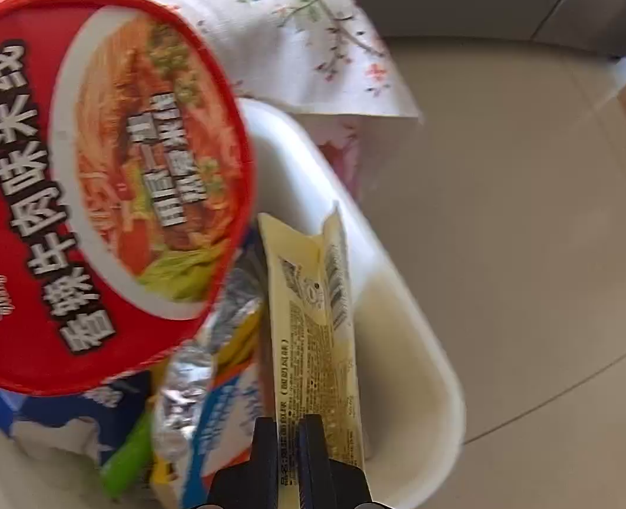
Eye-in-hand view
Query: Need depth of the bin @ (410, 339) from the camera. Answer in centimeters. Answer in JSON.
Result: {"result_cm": 19.7}
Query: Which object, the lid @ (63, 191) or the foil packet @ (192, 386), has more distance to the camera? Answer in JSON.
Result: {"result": "foil packet"}
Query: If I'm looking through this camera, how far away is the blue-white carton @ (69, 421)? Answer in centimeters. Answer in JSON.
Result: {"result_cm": 18.5}
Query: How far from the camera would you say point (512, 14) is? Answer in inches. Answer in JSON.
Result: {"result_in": 21.2}
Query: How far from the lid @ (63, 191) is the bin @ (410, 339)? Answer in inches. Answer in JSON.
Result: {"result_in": 6.2}
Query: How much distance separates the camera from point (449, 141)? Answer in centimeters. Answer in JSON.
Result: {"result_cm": 55.8}
